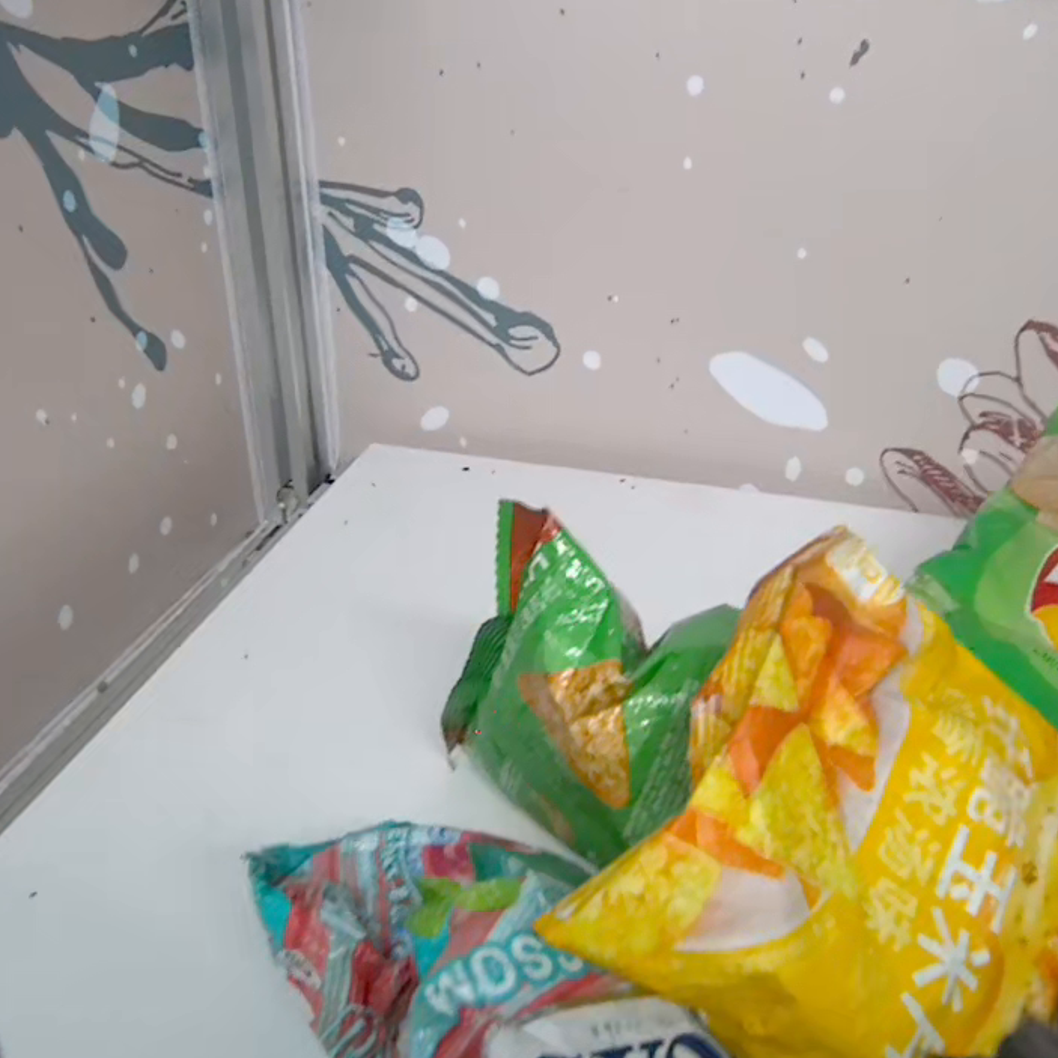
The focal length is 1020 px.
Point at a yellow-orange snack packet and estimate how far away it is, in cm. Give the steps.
Location: (890, 869)
Endpoints: (727, 1048), (1015, 699)
Size in the image = √((1015 − 727)² + (1048 − 699)²) = 452 px
Real size ≈ 10.5 cm
Distance = focal length × real size ÷ size in the image = 1020 × 10.5 ÷ 452 = 23.7 cm
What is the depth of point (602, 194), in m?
0.521
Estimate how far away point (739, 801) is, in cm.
20.2
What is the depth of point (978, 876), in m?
0.218
